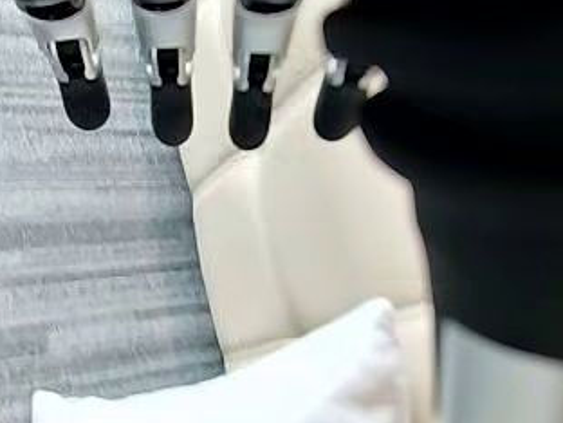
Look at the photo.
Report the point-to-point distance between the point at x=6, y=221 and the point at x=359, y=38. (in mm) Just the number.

614

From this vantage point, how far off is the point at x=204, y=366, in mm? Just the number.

641

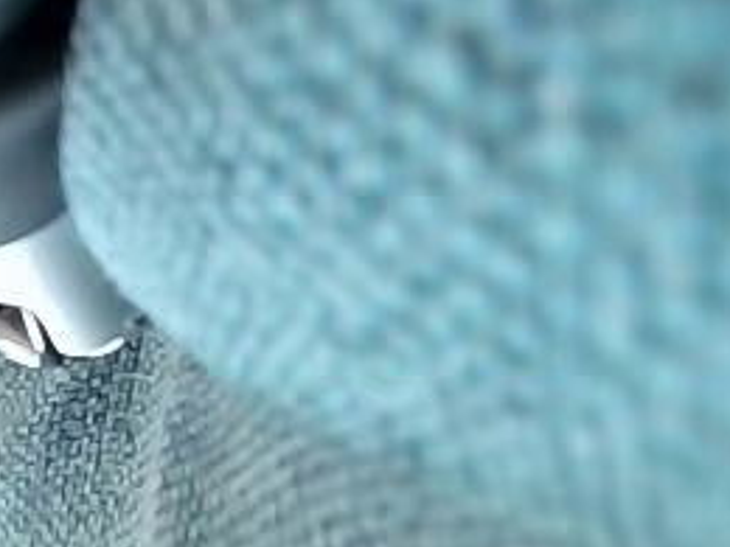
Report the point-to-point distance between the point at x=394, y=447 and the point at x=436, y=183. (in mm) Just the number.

25

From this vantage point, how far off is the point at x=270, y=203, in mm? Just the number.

63

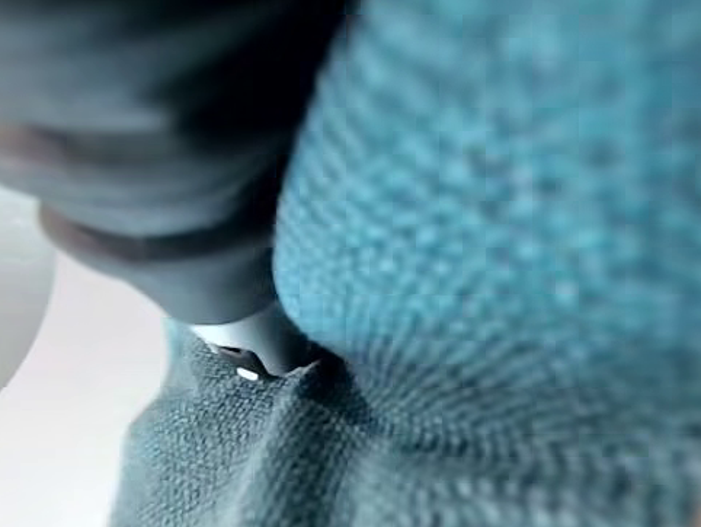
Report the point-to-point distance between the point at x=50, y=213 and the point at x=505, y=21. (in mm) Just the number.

71

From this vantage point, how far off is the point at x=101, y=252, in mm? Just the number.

75

